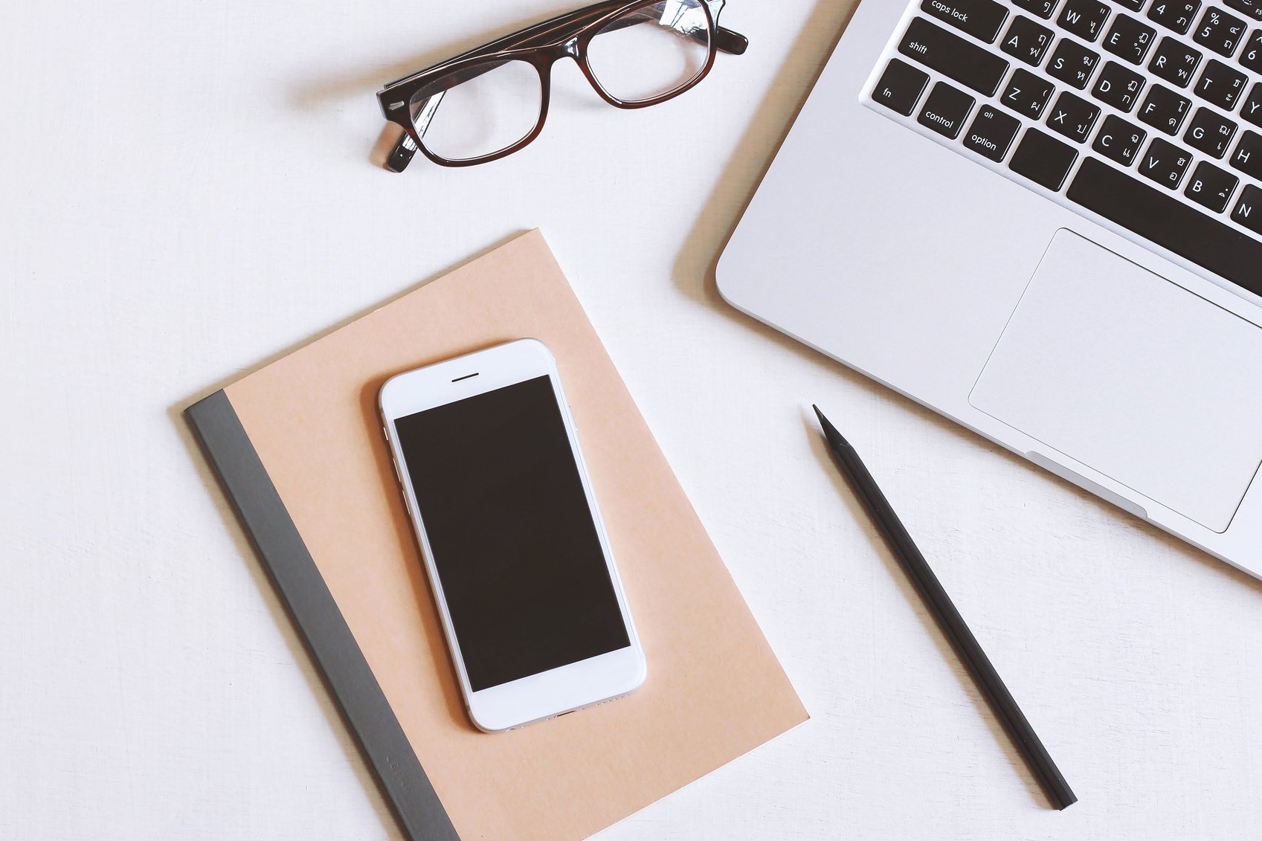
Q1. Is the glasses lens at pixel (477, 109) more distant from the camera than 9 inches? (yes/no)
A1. yes

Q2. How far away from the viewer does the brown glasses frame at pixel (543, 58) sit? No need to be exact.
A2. The brown glasses frame at pixel (543, 58) sits about 18 inches away.

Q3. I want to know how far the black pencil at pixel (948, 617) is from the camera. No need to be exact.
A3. The camera is 18 inches from the black pencil at pixel (948, 617).

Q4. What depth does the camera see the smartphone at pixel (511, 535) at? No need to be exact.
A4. Depth: 18 inches.

